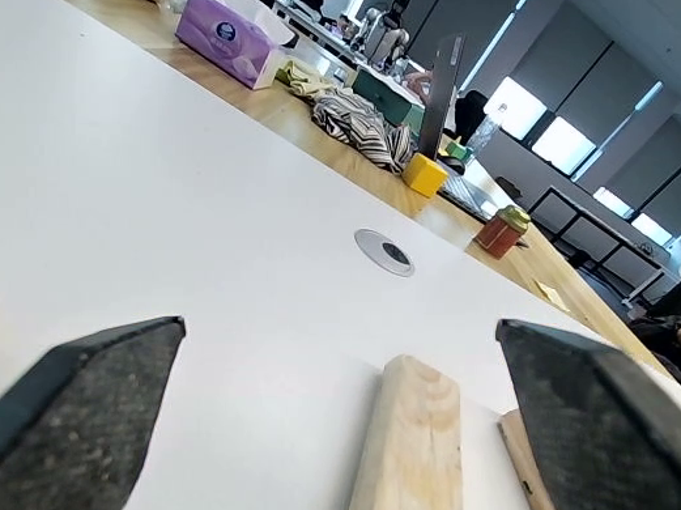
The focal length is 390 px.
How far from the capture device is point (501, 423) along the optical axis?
21.5cm

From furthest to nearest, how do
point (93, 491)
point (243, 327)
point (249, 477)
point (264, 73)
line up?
1. point (264, 73)
2. point (243, 327)
3. point (249, 477)
4. point (93, 491)

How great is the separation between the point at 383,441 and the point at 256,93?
54.1 cm

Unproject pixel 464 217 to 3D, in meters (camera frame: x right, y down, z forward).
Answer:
(0.207, -0.061, 0.673)

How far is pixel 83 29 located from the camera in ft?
1.074

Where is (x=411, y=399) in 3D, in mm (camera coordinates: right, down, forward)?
(29, 60, 160)

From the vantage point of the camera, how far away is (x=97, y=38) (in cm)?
32.8

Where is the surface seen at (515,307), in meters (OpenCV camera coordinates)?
(0.170, 0.052, 0.385)

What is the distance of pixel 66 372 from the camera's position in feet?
0.190

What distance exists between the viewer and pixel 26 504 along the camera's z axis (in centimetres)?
4.6

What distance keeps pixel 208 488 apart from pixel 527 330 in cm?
9.7

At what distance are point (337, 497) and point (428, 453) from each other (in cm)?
3.6

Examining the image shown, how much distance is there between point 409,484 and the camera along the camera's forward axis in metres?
0.125

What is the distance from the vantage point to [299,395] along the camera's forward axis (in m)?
0.155

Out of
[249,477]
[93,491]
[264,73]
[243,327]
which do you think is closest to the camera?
[93,491]

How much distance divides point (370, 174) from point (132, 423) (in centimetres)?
52.5

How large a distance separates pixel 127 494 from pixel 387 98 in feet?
3.323

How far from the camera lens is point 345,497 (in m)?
0.130

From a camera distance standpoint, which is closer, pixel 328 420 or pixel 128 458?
pixel 128 458

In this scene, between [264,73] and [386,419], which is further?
[264,73]

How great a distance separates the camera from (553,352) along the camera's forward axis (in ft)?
0.243

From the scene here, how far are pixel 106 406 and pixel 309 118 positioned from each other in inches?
24.00

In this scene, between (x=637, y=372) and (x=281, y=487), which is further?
(x=281, y=487)
